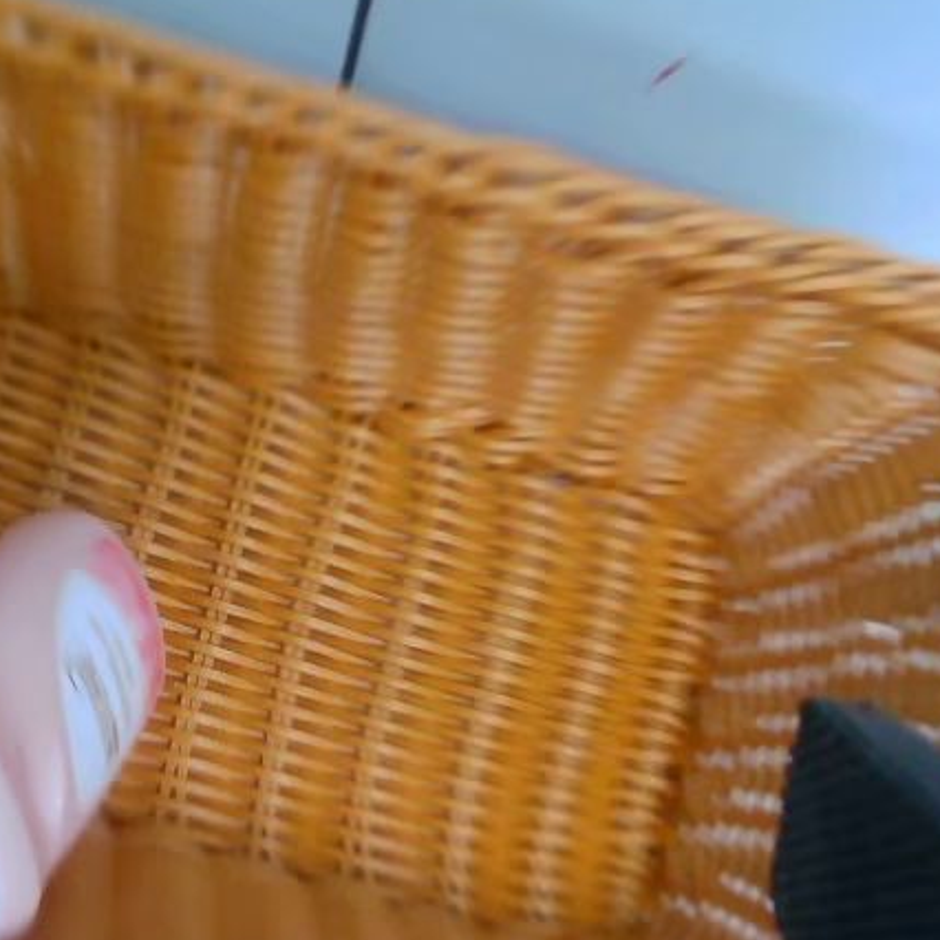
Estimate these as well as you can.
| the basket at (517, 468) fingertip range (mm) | 251 |
